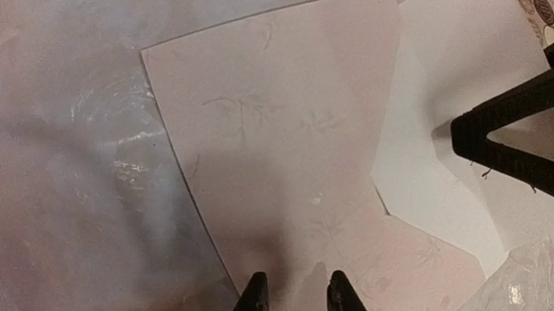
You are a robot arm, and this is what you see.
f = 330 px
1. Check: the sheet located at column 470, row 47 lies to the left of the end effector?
No.
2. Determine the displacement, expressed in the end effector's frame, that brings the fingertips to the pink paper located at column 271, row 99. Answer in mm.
9 mm to the left; 43 mm up; 46 mm forward.
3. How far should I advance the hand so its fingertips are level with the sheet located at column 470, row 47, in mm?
76 mm.
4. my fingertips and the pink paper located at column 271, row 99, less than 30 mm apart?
No.
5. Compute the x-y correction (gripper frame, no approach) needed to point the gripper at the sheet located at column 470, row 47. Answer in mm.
83 mm to the right; 60 mm up.
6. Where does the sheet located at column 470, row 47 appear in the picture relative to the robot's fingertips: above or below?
Above.
